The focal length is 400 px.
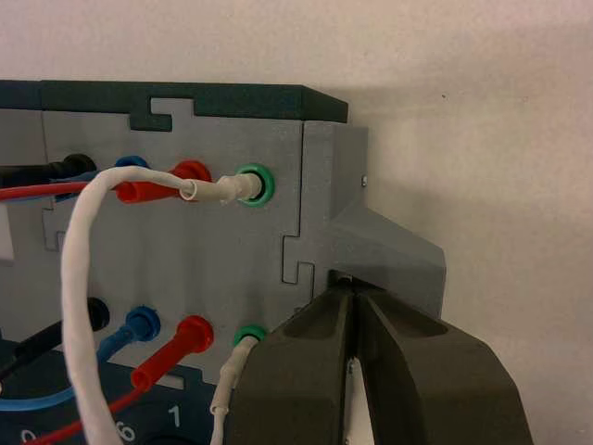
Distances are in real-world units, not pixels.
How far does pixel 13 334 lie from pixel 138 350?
0.206 ft

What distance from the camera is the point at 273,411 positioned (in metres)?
0.069

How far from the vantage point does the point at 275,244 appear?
0.121m

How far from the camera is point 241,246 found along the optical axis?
0.411ft

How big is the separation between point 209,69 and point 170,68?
0.017 meters

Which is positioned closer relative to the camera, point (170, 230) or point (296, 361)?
point (296, 361)

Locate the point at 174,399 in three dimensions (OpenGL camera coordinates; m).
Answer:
(-0.045, -0.066, -0.152)

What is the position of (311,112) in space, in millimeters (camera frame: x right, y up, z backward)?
(5, 31, -112)

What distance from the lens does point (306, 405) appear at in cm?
6.9

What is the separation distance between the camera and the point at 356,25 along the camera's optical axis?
0.126 metres

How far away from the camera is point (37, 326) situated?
0.167 meters

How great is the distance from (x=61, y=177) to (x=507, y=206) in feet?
0.470

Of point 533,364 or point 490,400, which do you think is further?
point 533,364

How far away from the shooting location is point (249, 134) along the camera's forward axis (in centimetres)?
11.5

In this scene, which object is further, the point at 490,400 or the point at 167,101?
the point at 167,101

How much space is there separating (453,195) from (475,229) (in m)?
0.014

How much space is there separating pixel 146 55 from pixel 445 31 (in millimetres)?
108

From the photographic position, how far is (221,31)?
141mm

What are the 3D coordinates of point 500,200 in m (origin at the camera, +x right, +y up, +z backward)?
(0.066, 0.007, -0.123)

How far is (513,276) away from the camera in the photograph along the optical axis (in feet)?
0.412

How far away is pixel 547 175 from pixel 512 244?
24mm
